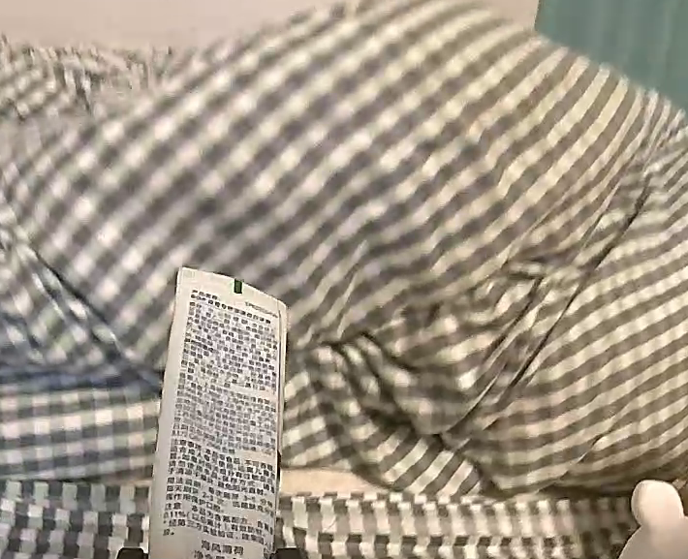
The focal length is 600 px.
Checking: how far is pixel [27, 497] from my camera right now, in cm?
31.3 centimetres
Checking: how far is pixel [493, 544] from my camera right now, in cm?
37.1 centimetres
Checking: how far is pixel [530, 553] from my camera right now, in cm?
37.2 centimetres
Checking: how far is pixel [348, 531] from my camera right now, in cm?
35.6 centimetres
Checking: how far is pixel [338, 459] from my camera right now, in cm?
40.7 centimetres
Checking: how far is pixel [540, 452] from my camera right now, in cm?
39.1 centimetres
